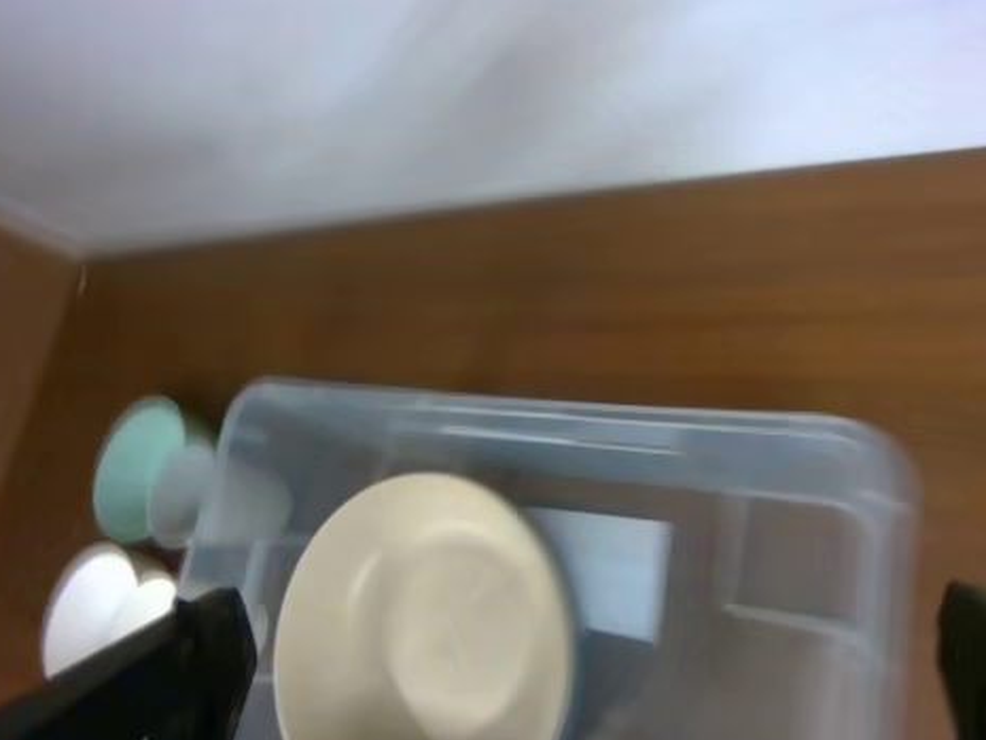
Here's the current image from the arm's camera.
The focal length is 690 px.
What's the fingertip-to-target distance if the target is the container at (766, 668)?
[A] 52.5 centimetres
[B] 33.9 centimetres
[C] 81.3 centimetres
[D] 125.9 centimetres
B
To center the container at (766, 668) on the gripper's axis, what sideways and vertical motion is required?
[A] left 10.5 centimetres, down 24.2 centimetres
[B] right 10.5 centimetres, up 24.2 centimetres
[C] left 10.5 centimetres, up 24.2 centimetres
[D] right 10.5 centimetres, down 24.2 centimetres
D
